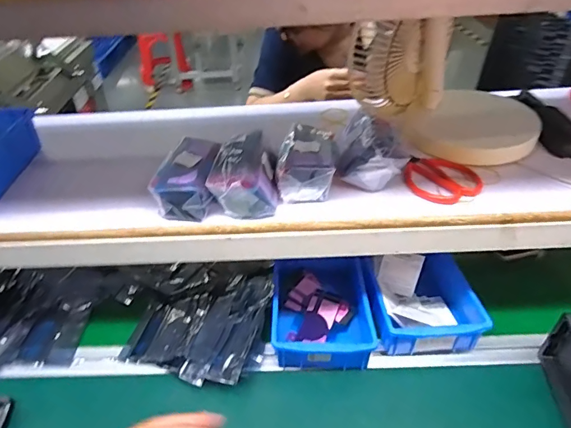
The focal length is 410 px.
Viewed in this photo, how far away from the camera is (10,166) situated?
20.30 inches

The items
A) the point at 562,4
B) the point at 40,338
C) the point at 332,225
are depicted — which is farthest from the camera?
the point at 40,338

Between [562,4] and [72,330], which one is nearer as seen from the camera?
[562,4]

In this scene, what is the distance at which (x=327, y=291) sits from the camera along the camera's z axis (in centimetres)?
65.9

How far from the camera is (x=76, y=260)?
49.5cm

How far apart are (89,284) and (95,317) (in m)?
0.06

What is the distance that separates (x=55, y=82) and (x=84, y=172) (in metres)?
1.20

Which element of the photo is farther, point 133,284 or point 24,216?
point 133,284

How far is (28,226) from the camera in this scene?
1.578 ft

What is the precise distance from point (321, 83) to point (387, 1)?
530 millimetres

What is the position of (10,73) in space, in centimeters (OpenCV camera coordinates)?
(-90.3, -46.2, 125.8)

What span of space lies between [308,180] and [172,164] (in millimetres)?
157

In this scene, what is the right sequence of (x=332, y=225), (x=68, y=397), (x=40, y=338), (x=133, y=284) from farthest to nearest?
(x=133, y=284)
(x=40, y=338)
(x=68, y=397)
(x=332, y=225)

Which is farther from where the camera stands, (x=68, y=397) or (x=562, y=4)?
(x=68, y=397)

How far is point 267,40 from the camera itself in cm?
97.0

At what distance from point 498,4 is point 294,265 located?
45.8 centimetres

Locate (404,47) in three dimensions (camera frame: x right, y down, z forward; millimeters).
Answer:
(157, -226, 551)

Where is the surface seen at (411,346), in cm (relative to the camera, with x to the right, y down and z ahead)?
(16.5, 17.3, 57.8)

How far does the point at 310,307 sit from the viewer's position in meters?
0.63

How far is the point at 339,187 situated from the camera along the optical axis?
0.51m

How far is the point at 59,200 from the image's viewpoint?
0.53 meters

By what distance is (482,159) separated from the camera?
1.780 ft

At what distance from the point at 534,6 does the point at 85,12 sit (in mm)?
350
